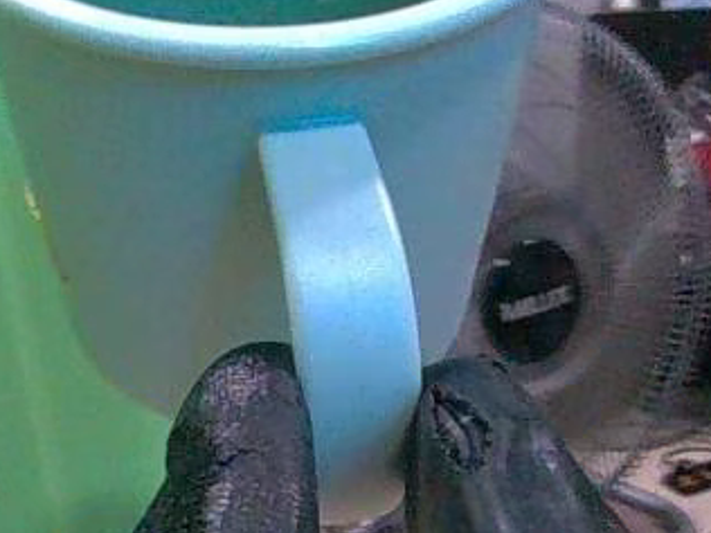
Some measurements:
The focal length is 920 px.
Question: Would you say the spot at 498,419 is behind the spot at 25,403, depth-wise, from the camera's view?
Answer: no

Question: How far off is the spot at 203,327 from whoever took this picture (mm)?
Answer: It's 123 millimeters away.

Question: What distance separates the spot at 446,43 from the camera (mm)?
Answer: Close to 102 millimeters.

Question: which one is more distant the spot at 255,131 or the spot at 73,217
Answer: The spot at 73,217, by depth.

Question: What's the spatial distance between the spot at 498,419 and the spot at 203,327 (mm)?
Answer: Roughly 56 millimeters.

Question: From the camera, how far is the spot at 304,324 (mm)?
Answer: 88 millimeters, roughly.

